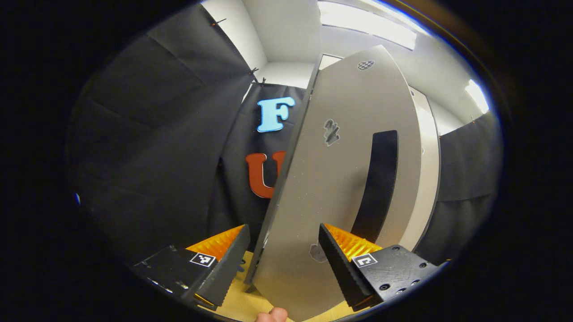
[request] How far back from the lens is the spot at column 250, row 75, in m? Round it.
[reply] 0.87 metres
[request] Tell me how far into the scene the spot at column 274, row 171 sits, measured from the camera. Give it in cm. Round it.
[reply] 92 centimetres
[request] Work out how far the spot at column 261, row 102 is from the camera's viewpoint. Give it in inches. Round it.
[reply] 38 inches
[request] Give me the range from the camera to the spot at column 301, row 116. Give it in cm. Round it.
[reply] 37 centimetres
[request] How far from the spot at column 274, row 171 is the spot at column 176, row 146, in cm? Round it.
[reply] 61 centimetres
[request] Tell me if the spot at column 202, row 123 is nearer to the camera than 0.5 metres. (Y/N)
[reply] N
